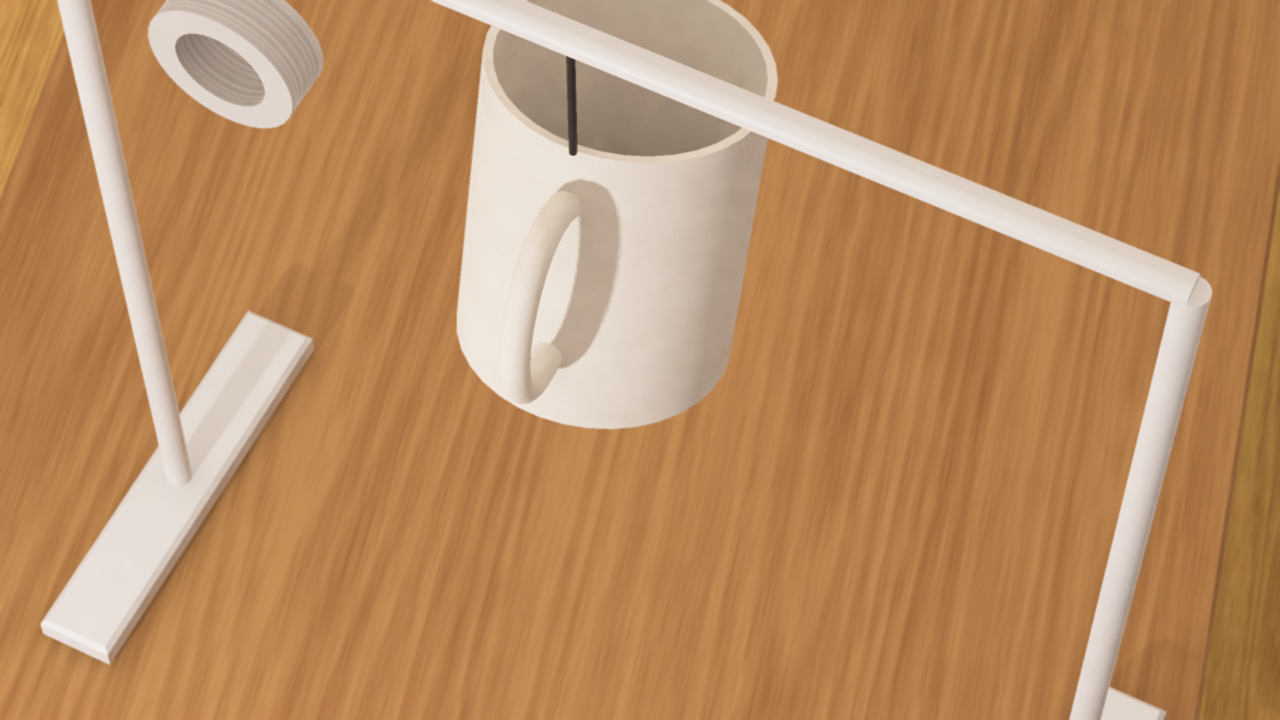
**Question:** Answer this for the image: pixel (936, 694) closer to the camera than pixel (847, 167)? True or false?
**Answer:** false

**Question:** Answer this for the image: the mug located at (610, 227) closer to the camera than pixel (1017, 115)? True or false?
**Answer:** true

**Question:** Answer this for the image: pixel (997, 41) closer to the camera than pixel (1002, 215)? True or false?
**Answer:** false

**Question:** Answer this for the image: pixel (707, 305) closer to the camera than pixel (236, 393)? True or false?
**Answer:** true

